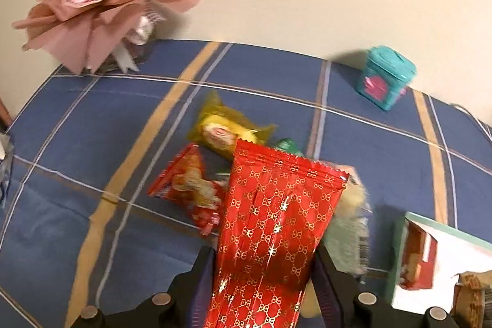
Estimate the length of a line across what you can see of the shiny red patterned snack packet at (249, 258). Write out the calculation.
Physical size ≈ 4.4 cm
Opposite edges: (217, 250), (309, 275)
Size in the image = √((309 − 217)² + (275 − 250)²) = 95 px
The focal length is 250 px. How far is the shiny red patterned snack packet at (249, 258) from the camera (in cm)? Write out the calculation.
Depth = focal length × physical size ÷ size in the image = 250 × 4.4 ÷ 95 = 11.6 cm
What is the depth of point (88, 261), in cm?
22.7
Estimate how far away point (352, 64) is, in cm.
42.6
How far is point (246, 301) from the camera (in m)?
0.107
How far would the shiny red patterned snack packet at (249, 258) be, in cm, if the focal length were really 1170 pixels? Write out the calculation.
Depth = focal length × physical size ÷ size in the image = 1170 × 4.4 ÷ 95 = 54.2 cm
